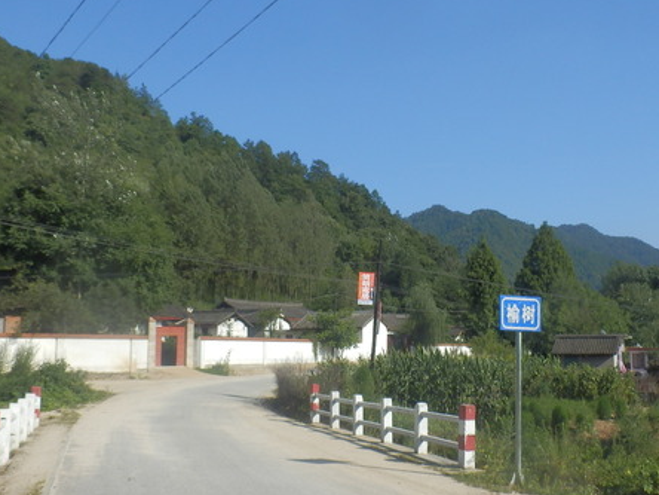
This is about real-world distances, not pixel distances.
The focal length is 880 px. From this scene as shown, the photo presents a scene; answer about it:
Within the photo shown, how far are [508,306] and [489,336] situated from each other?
43.6 metres

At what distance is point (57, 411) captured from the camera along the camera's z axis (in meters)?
27.0

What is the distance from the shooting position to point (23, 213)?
189 feet

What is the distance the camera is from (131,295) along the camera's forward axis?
2294 inches

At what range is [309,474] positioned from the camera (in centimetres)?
1380

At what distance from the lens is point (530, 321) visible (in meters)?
13.7

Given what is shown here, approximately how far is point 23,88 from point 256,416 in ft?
201

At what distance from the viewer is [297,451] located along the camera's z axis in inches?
680

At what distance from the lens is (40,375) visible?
98.2 ft

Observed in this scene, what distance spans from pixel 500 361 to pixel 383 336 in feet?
173

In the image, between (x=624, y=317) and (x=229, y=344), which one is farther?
(x=624, y=317)

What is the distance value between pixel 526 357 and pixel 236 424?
1087 cm

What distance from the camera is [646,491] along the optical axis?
34.7 feet

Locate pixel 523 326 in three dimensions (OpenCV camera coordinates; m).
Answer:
(3.03, 1.23, 13.59)

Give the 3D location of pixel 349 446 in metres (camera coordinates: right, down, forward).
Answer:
(0.42, 4.10, 18.15)

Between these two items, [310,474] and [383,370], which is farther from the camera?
[383,370]

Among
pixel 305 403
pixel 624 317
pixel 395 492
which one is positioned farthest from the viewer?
pixel 624 317

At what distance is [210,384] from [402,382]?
20276 mm

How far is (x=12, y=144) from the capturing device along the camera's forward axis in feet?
192

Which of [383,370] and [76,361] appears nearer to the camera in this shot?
[383,370]

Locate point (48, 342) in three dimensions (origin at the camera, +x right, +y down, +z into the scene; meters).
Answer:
(-14.00, 4.74, 44.61)

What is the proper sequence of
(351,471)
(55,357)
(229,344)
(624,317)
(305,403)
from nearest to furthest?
(351,471) → (305,403) → (55,357) → (229,344) → (624,317)

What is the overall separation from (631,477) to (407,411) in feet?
20.5
